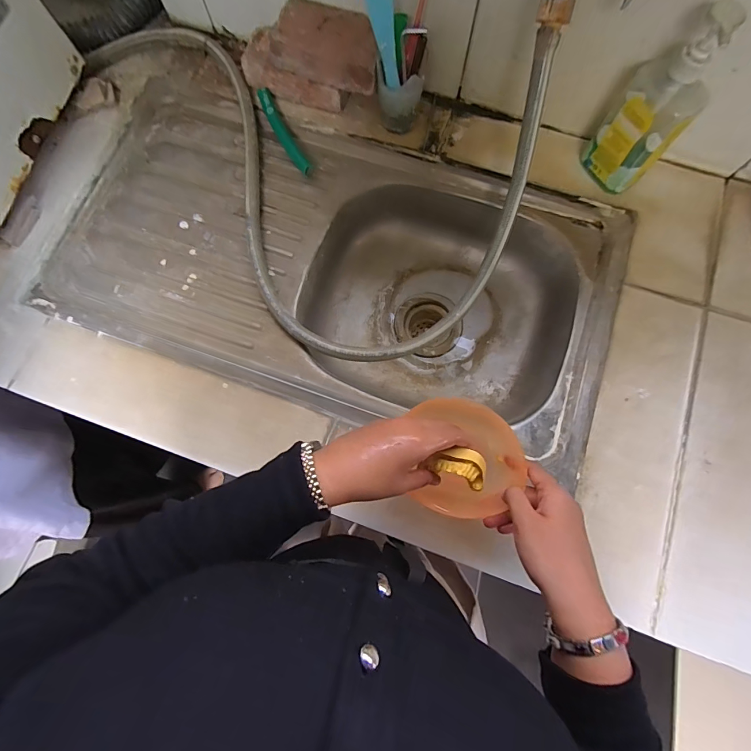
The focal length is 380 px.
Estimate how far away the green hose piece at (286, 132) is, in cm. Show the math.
Opposite edges: (259, 89), (307, 175)
True size ≈ 14.3 cm
Size in the image = √((307 - 259)² + (175 - 89)²) = 98 px
Distance from the camera = focal length × true size / size in the image = 380 × 14.3 / 98 = 55.4 cm
